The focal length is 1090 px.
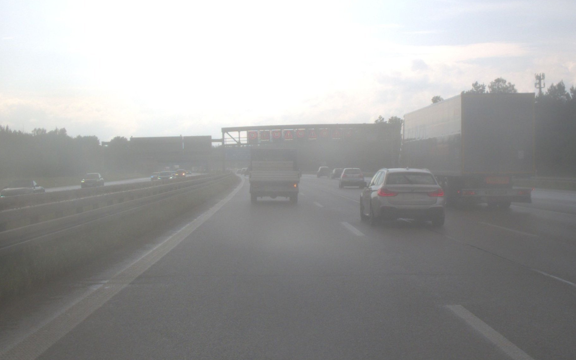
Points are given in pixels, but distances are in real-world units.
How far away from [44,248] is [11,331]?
521cm

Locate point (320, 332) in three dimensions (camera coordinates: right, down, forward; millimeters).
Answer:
(274, 1299, 9293)

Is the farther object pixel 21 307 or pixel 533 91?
pixel 533 91

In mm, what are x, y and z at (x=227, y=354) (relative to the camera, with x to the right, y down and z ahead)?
(-466, 1336, 8397)

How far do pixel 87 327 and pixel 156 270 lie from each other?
5.29 meters

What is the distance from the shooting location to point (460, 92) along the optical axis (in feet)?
118

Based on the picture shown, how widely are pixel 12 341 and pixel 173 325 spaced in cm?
152

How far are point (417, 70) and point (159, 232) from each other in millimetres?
15828

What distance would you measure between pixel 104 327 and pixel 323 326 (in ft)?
6.60

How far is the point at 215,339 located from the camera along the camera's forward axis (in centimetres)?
897

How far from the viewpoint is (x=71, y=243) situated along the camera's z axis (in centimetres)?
1663

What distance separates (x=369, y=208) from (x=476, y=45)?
1240cm

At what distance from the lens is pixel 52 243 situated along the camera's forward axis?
16.7 meters

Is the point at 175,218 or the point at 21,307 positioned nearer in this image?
the point at 21,307

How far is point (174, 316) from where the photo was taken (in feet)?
34.6

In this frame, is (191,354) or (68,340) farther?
(68,340)

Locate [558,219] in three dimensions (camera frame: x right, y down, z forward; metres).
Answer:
(8.93, 1.30, 35.94)

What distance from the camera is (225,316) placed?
34.7ft

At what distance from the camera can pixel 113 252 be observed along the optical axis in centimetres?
1785

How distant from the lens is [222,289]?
41.3 ft

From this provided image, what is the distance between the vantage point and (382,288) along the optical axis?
12.8m

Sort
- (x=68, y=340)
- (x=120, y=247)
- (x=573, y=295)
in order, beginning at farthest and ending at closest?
(x=120, y=247) → (x=573, y=295) → (x=68, y=340)

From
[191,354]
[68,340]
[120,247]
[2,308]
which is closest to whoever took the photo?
[191,354]
